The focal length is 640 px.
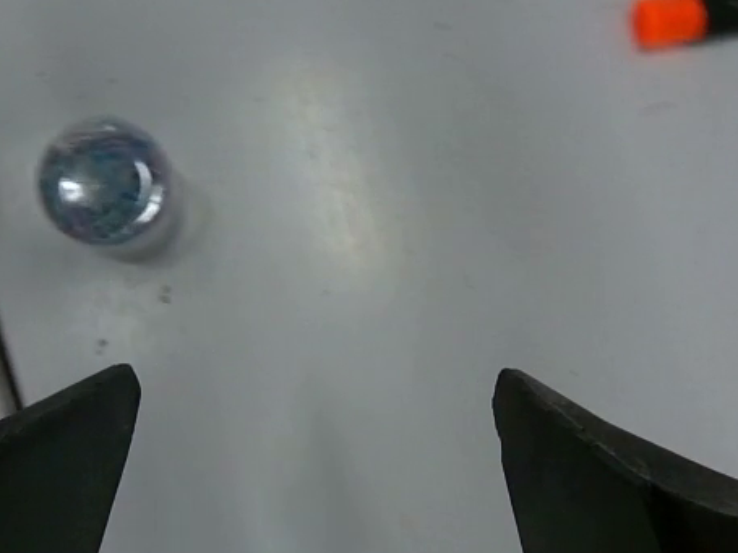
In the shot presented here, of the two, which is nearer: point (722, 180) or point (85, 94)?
point (85, 94)

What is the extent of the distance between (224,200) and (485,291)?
0.485ft

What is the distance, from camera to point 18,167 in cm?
32.1

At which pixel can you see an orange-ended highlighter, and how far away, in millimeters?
(717, 15), 369 millimeters

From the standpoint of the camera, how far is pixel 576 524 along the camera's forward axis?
9.7 centimetres

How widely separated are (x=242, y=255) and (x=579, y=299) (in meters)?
0.185

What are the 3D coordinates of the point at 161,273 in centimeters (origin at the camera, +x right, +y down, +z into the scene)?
(-10.8, -0.2, 32.6)

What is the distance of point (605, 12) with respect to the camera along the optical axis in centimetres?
37.6

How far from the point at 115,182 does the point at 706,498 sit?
0.864 feet

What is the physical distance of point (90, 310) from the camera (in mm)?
319

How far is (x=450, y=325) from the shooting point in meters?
0.345

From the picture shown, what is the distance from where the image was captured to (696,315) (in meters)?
0.365

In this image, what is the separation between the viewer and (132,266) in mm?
324

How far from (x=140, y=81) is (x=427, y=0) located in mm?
163

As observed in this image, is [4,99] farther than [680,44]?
No

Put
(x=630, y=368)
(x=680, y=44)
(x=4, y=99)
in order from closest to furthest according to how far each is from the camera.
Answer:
(x=4, y=99)
(x=630, y=368)
(x=680, y=44)

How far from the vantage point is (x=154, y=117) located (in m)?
0.334

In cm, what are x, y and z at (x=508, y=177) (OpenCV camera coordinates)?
(7.6, -5.4, 35.7)
